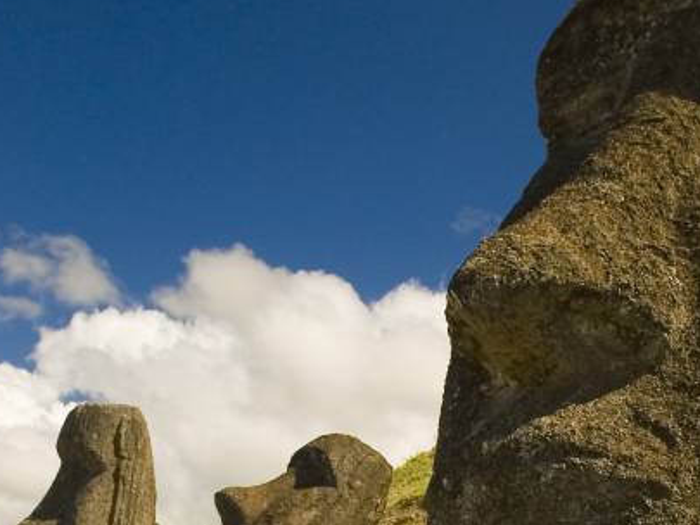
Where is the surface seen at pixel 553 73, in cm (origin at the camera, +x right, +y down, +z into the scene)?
(55, -51, 356)

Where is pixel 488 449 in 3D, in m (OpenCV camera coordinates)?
(0.29, 0.40, 2.73)

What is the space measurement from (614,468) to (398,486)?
2027cm

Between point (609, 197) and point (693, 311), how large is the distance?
34cm

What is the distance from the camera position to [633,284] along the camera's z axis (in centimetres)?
274

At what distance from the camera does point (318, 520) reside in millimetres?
15099

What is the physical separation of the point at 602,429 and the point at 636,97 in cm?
96

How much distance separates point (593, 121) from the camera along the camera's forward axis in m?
3.43

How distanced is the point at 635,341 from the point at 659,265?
0.61 ft

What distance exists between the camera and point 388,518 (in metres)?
18.8

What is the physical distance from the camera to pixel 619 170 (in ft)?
9.86

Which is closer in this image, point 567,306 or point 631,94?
point 567,306

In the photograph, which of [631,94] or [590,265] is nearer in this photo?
[590,265]

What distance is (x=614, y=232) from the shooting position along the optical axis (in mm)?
2844

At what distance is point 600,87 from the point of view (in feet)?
11.2

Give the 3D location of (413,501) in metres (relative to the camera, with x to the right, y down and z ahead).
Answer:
(0.98, 3.68, 19.88)

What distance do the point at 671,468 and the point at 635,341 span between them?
304mm

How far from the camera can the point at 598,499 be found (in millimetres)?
2551

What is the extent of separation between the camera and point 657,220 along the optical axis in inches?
115

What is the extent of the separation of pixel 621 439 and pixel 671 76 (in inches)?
41.0
